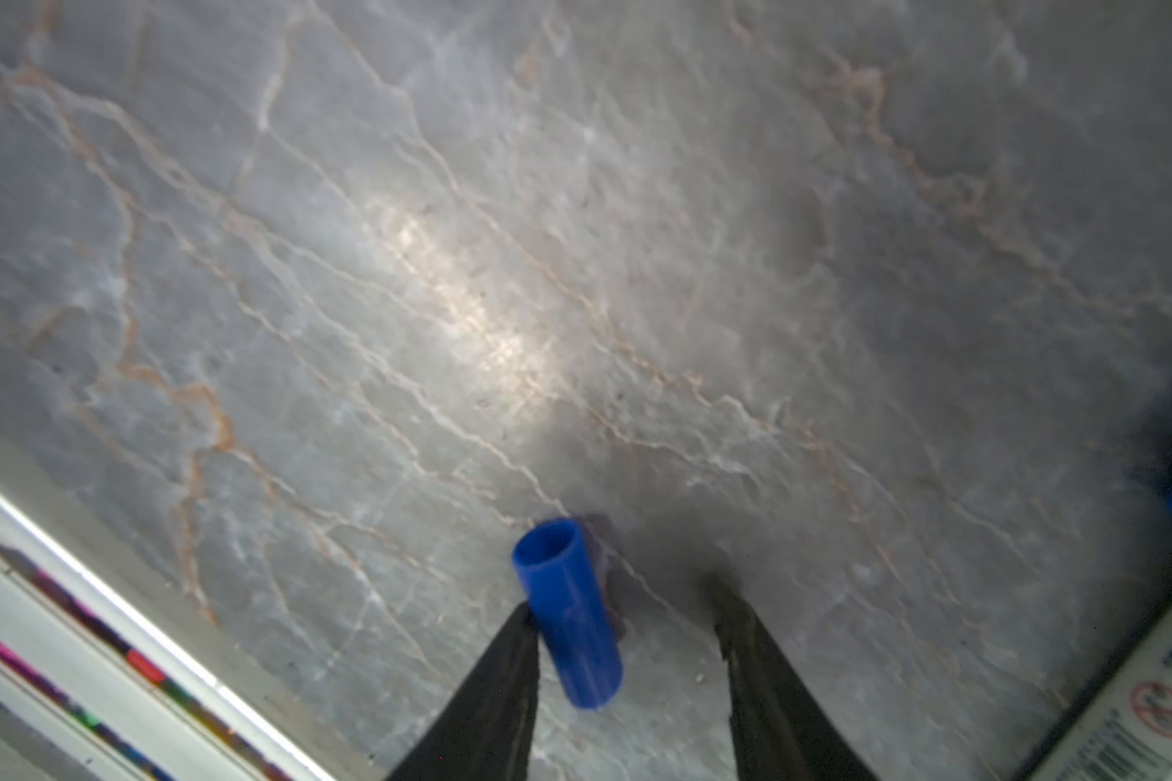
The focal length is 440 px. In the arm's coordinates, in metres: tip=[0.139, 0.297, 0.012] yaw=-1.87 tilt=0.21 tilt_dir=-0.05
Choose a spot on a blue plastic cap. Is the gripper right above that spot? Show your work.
Blue plastic cap: at (572, 612)
Spot straight below the gripper: (628, 616)
Offset right in the picture ≈ -0.011 m
Offset up in the picture ≈ 0.009 m
Picture right, in the arm's axes = (cos(yaw), sin(yaw)) = (cos(-1.87), sin(-1.87)) = (-0.295, -0.956)
Picture up, in the arm's axes = (-sin(yaw), cos(yaw)) = (0.956, -0.295)
Move = offset right × picture right + offset up × picture up = -0.011 × (-0.295, -0.956) + 0.009 × (0.956, -0.295) = (0.012, 0.008) m
New position = tip + move = (0.139, 0.297) + (0.012, 0.008) = (0.151, 0.305) m
Length of the move = √(0.012² + 0.008²) = 0.014 m
Lined up (within 0.02 m)? 0.014 < 0.02, so yes
